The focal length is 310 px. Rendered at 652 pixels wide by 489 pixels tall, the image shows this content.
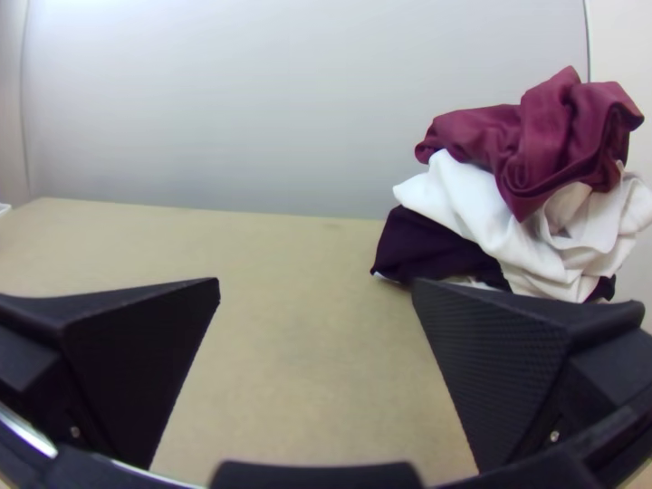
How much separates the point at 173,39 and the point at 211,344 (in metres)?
0.706

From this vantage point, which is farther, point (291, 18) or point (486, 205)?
point (291, 18)

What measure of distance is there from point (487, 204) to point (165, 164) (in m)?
0.743

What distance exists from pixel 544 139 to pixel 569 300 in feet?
0.357

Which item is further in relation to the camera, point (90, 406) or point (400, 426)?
point (400, 426)

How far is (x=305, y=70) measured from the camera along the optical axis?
0.572 meters

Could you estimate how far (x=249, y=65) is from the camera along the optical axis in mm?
580

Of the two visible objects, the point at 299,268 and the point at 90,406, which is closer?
the point at 90,406

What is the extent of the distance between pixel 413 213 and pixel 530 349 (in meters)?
0.277

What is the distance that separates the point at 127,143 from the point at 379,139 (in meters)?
0.665

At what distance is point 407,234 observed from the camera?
1.077 ft

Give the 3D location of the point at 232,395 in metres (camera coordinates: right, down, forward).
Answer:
(-0.072, 0.120, 0.216)

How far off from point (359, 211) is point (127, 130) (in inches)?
25.79

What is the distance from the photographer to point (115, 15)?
539 mm

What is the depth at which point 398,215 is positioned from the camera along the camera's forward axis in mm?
353

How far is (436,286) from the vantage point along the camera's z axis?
0.303 feet

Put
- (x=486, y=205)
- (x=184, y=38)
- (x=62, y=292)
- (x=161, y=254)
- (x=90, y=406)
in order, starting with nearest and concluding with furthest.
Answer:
(x=90, y=406), (x=486, y=205), (x=62, y=292), (x=161, y=254), (x=184, y=38)

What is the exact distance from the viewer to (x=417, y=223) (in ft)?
1.026

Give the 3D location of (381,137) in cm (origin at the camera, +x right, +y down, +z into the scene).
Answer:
(11.7, -22.1, 61.3)

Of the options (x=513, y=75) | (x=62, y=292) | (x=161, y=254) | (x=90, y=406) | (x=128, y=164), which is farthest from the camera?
(x=128, y=164)

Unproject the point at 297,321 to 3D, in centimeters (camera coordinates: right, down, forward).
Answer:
(-2.8, 7.8, 30.6)

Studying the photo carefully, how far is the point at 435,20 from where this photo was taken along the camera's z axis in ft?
1.594

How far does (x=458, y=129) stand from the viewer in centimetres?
24.9
